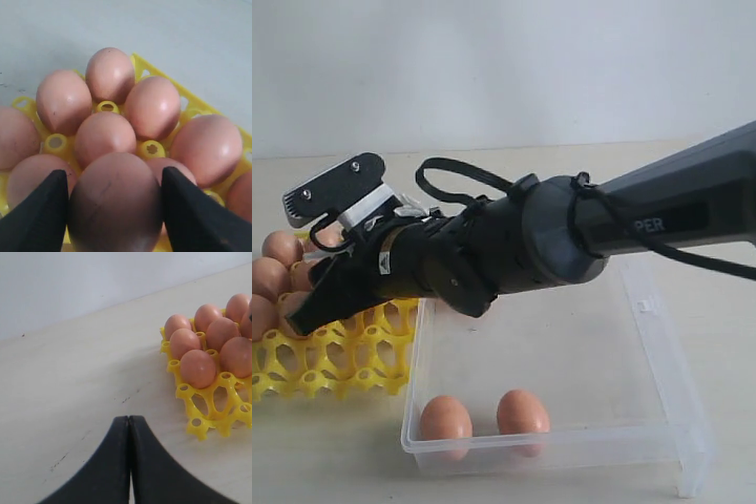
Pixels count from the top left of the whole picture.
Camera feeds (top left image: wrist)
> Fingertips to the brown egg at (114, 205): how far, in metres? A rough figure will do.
0.02 metres
